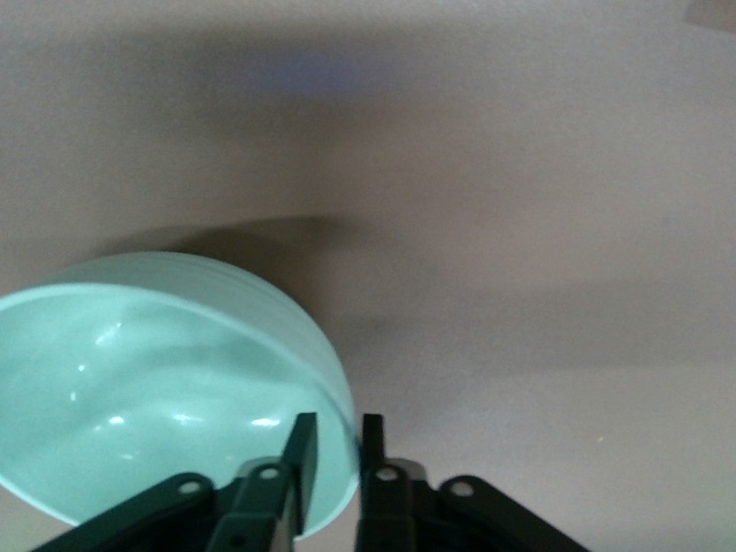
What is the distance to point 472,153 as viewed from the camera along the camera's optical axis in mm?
146

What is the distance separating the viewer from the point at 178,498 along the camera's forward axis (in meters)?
0.105

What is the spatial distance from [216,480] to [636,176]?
0.655ft

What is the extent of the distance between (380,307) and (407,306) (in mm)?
11

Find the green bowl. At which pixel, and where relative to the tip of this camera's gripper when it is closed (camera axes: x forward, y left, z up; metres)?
(173, 385), offset (0.024, 0.073, 0.014)

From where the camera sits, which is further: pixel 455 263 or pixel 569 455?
pixel 569 455

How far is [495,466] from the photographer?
0.767 feet

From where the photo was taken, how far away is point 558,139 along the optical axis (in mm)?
143

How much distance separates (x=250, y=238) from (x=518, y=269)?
0.334 ft

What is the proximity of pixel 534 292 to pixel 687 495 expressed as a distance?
0.174m

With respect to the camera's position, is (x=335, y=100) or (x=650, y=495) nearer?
(x=335, y=100)

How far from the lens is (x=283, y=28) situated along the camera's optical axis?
12.8 centimetres

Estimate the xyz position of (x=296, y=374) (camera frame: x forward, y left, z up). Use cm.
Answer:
(18.4, 3.1, -4.0)

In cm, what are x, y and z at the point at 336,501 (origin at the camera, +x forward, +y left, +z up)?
(15.5, 1.2, -7.9)

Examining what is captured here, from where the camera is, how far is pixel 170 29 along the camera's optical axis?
0.129 meters

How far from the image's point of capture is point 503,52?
0.427ft

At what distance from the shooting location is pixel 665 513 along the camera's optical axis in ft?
0.837
